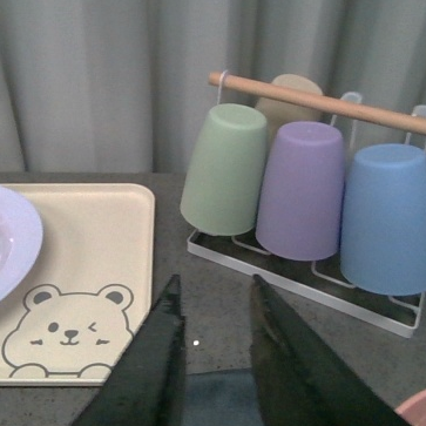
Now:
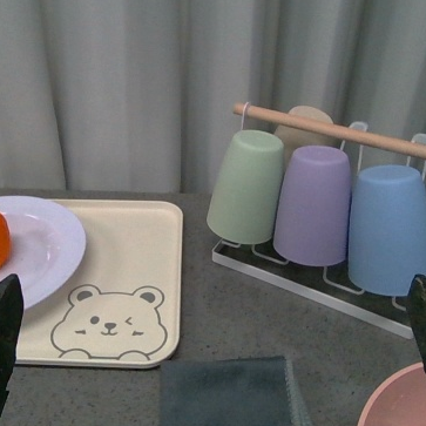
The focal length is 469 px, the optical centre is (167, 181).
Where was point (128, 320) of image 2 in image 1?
[92, 327]
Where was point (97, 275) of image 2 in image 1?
[58, 272]
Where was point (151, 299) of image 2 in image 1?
[119, 300]
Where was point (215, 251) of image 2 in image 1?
[191, 241]
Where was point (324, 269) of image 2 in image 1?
[313, 262]
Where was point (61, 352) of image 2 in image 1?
[13, 368]
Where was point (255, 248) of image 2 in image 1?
[235, 238]
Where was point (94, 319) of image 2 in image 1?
[53, 326]
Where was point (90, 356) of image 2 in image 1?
[47, 371]
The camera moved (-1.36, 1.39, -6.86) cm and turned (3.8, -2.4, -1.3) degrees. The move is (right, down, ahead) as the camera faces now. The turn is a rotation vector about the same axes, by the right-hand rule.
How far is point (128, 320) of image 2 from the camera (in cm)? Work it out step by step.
Same point in image 1: (92, 327)
Lens distortion: small
Corrected for the turn = (92, 327) rotated by (-3.8, 2.4, 1.3) degrees = (107, 359)
Disparity in y = 359 − 320 = 39 px
Pixels from centre = 359 − 181 = 178 px
Depth = (focal length × move down − pixels from centre × move ahead) ÷ disparity = (469 × 1.39 − 178 × (-6.86)) ÷ 39 = (651.91 − (-1221.08)) ÷ 39 = 1872.99 ÷ 39 = 48.0 cm
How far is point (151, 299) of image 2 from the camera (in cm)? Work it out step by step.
Same point in image 1: (119, 300)
Lens distortion: small
Corrected for the turn = (119, 300) rotated by (-3.8, 2.4, 1.3) degrees = (135, 332)
Disparity in y = 332 − 299 = 33 px
Pixels from centre = 332 − 181 = 151 px
Depth = (focal length × move down − pixels from centre × move ahead) ÷ disparity = (469 × 1.39 − 151 × (-6.86)) ÷ 33 = (651.91 − (-1035.86)) ÷ 33 = 1687.77 ÷ 33 = 51.1 cm
